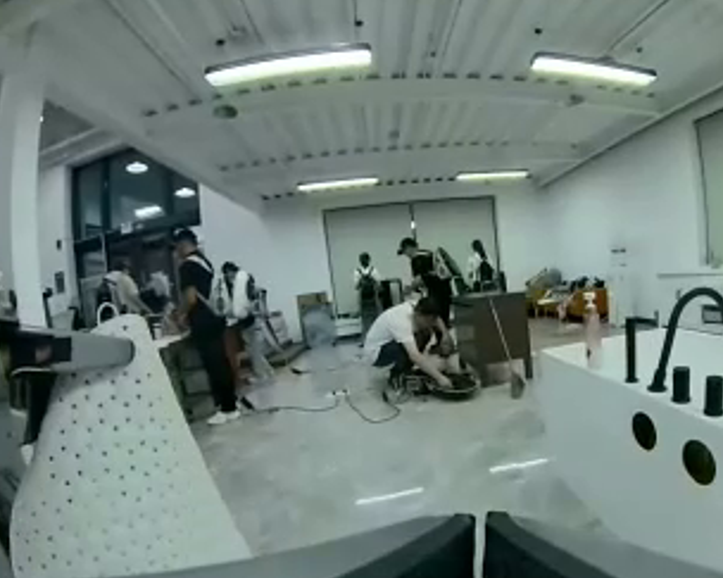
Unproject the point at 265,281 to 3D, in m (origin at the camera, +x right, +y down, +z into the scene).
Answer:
(-1.471, -0.119, 5.734)

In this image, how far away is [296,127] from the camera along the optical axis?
4312 mm

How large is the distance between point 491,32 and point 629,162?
301.8cm

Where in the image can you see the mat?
[117,455]

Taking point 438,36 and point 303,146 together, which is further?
point 303,146

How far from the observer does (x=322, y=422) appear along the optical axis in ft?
8.611

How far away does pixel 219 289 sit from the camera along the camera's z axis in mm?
3388

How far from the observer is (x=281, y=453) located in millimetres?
2201

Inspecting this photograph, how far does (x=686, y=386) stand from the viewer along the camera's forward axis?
22.24 inches

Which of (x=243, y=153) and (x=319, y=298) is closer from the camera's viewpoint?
(x=243, y=153)

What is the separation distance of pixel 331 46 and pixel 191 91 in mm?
1550

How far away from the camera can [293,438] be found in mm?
2412

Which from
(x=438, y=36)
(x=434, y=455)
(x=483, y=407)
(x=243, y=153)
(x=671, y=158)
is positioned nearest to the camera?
(x=434, y=455)

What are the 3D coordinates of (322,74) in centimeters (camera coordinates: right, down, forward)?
(-44.7, -195.5, 324.6)

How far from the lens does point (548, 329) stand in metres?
4.682

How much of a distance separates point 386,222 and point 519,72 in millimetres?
2850

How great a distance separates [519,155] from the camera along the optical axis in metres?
5.081

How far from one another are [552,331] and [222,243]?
5157 mm
